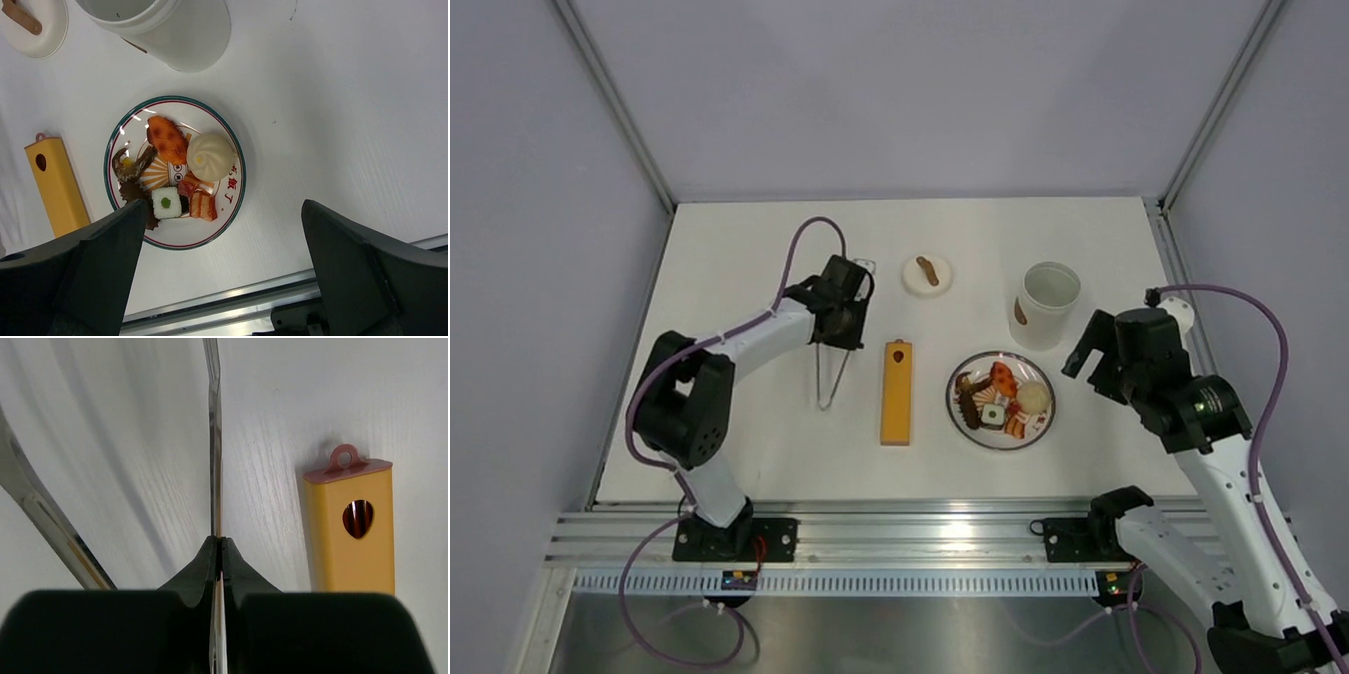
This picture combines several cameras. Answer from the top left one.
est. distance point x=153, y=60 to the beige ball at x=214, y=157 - 17.0 cm
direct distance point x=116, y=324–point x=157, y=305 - 32.9 cm
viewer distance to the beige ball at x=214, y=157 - 31.4 cm
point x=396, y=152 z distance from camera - 30.6 cm
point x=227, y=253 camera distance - 36.7 cm
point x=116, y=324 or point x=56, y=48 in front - point x=116, y=324
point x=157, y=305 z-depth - 40.2 cm
